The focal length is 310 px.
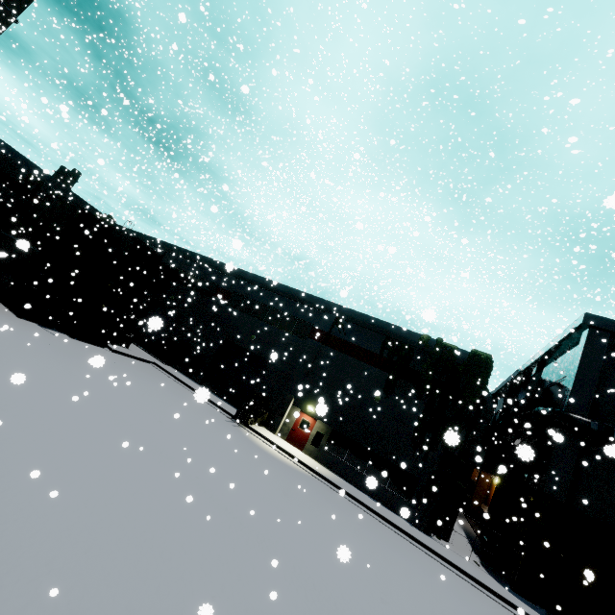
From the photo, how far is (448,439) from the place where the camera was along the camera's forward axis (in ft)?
8.90

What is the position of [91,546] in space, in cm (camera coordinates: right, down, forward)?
(-395, 437, 563)

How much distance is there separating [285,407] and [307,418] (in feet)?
5.77

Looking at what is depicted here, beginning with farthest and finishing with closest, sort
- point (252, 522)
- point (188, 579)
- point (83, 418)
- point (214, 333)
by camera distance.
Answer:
point (214, 333) > point (83, 418) > point (252, 522) > point (188, 579)

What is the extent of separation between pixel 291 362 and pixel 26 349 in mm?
15636

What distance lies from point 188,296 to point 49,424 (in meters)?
22.8

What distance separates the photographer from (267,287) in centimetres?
2770

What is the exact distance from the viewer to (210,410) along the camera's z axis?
20547 millimetres

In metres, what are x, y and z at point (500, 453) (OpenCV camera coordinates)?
(19.25, 14.54, 30.72)

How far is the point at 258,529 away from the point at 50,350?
544 inches

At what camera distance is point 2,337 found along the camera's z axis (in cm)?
1366

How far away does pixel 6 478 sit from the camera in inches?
241

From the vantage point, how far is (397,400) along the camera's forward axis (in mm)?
20641

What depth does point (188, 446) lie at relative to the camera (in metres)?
12.6

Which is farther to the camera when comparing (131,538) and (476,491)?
(476,491)

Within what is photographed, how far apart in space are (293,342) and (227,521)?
54.3 ft

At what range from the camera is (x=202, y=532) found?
7.64 m

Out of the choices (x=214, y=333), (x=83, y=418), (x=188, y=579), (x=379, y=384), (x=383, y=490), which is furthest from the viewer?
(x=214, y=333)

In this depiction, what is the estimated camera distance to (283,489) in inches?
528

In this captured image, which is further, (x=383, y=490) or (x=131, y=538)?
(x=383, y=490)

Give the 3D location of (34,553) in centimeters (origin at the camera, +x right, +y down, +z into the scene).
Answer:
(-439, 395, 494)

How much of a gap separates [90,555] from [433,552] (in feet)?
52.1

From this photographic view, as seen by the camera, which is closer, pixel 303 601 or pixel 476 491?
pixel 303 601
